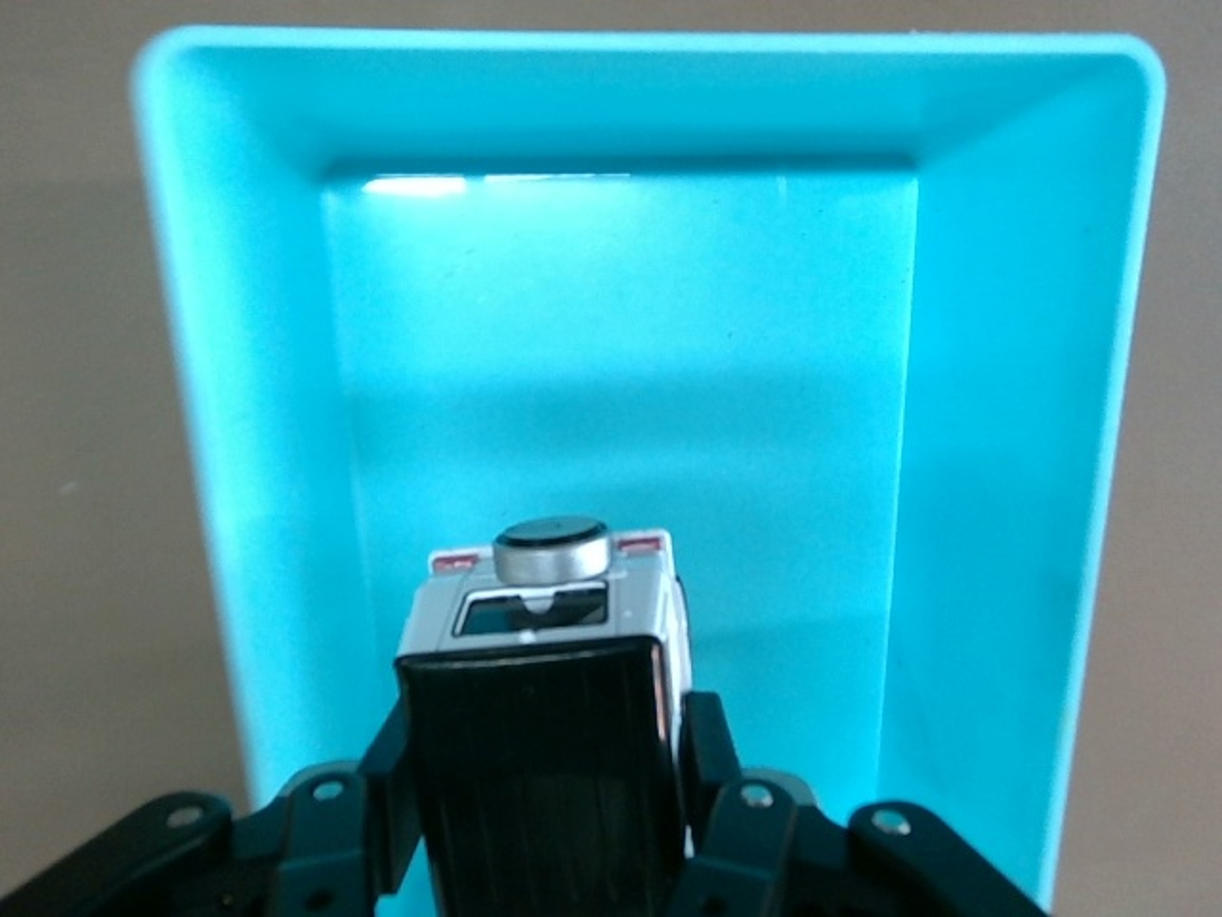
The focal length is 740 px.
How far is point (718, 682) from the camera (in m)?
0.316
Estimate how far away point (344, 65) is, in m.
0.157
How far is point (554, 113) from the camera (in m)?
0.200
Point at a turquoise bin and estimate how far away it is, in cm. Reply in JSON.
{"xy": [778, 300], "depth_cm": 28.0}
